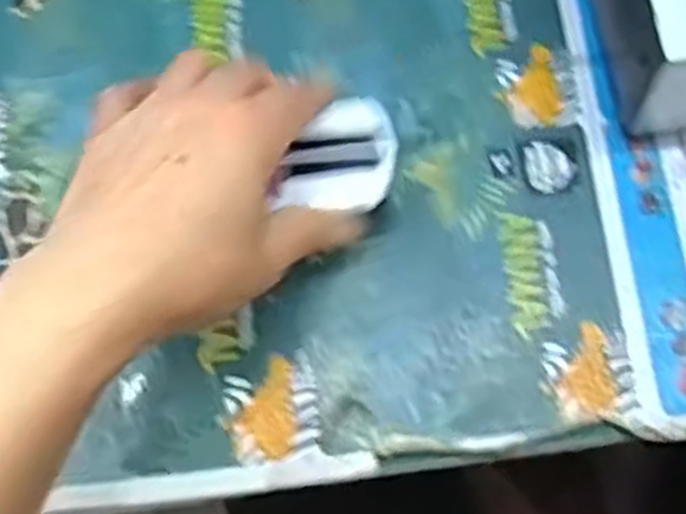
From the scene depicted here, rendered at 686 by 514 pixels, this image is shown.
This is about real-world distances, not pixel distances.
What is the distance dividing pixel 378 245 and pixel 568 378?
10.5 centimetres

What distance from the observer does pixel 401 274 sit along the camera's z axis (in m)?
0.43

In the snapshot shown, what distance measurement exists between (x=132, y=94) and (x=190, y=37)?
0.09 metres

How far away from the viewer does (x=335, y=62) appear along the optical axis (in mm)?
467

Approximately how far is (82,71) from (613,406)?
303 mm

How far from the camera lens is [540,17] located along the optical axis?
470mm

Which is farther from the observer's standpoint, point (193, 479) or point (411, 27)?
point (411, 27)

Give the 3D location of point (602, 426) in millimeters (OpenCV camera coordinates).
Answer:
(114, 73, 404)

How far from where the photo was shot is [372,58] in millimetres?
466

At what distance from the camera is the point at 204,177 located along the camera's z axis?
1.089 ft

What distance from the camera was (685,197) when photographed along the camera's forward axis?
1.426 ft

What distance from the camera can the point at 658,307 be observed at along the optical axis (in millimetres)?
421

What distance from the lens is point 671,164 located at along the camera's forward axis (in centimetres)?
44.0

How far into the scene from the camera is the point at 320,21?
1.562 ft

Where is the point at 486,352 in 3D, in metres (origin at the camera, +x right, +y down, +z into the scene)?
(0.065, 0.042, 0.418)

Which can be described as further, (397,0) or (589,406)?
(397,0)

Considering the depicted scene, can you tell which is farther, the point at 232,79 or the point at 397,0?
the point at 397,0

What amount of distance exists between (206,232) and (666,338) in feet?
0.72

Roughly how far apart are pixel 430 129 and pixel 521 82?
2.14 inches

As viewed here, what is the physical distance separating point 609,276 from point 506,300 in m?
0.05

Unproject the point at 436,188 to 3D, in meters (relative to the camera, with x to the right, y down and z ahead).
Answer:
(0.046, -0.033, 0.442)
